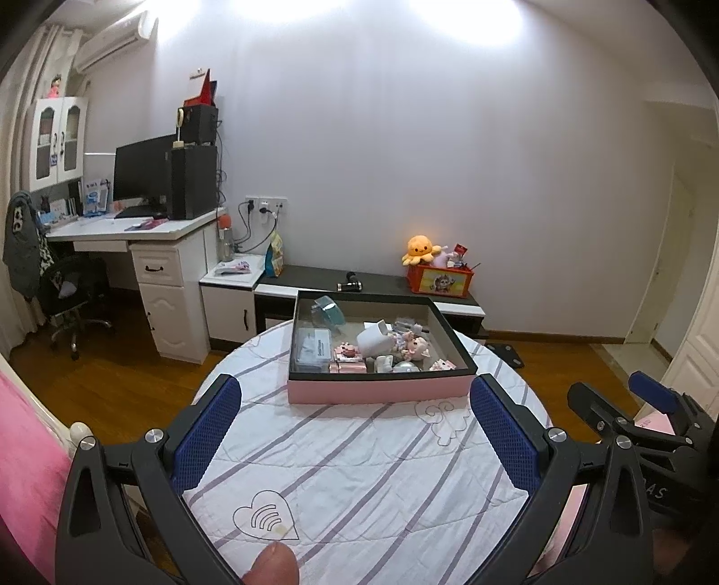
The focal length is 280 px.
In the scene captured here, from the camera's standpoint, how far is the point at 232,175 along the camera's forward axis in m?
1.361

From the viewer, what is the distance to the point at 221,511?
199 mm

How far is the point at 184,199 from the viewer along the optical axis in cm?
109.3

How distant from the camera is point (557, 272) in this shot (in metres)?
1.621

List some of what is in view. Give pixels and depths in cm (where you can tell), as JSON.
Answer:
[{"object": "monitor", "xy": [144, 173], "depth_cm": 115.8}, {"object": "striped white cloth", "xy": [360, 473], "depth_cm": 27.5}, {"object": "orange plush", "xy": [420, 249], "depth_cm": 139.0}, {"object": "orange toy box", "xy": [441, 280], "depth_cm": 142.0}, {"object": "bluish jar", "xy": [328, 310], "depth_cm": 50.2}, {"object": "clear plastic case", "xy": [312, 349]}]

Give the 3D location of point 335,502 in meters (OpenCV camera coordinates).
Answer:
(-0.019, 0.221, 0.236)

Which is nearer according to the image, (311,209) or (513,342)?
(311,209)

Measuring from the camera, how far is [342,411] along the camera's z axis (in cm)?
35.9

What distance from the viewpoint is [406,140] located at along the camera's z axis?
129.5 cm

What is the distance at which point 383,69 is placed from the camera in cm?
110.6

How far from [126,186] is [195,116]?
2.307 ft

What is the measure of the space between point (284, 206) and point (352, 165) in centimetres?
43.6

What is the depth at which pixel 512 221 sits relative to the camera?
1.480 m

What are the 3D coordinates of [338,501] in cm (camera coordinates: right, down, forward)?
(-1.6, 22.0, 23.8)

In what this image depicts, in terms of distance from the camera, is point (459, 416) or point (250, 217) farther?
point (250, 217)

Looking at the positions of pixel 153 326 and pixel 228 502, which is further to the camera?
pixel 153 326

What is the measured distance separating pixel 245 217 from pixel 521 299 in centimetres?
189.0

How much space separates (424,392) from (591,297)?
7.712ft
